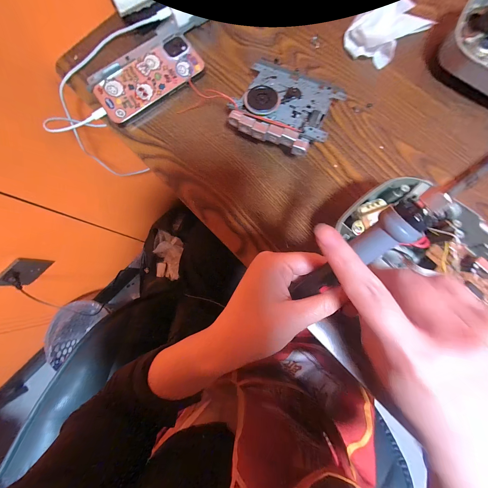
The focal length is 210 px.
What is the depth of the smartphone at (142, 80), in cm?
28.3
